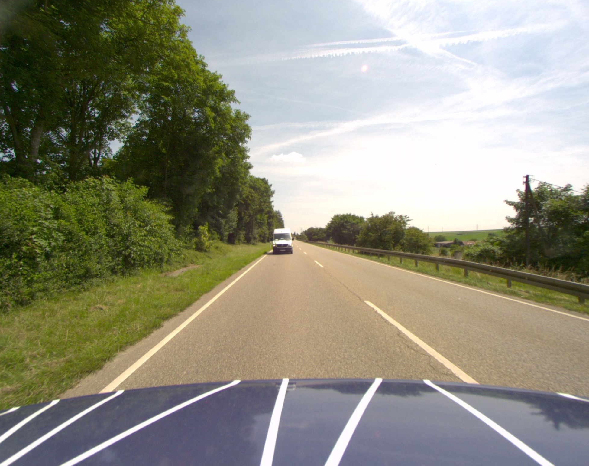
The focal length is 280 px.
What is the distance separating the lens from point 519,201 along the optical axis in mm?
28003

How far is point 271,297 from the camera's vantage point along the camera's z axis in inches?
305

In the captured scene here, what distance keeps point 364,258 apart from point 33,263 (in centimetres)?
1935

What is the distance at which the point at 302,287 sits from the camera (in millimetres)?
9060

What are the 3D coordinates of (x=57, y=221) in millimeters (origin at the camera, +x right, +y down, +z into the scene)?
(-6264, -302, 7047)

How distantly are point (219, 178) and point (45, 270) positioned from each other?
2692 cm

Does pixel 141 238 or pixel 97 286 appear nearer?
pixel 97 286

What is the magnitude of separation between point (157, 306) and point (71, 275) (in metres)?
2.94

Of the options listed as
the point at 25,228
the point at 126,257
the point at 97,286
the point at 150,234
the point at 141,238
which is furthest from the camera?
the point at 150,234

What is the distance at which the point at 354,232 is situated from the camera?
238ft

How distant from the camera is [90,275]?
7705 mm

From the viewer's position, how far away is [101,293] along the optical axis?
7864mm

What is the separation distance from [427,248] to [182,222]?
20.4 meters

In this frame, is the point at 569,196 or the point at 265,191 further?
the point at 265,191

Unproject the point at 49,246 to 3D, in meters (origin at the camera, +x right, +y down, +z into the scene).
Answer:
(-6.02, 0.33, 6.54)

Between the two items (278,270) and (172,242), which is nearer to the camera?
(278,270)

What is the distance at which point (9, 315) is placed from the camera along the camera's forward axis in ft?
17.9

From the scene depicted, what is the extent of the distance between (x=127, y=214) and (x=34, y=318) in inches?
228

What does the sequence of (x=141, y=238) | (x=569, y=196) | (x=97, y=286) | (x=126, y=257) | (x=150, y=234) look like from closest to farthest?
(x=97, y=286) < (x=126, y=257) < (x=141, y=238) < (x=150, y=234) < (x=569, y=196)

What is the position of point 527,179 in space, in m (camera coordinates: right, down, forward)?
(21.04, -4.77, 25.80)

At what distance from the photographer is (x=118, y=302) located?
6.89 m

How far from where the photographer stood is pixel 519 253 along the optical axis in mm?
26328

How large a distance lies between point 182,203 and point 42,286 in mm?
13267
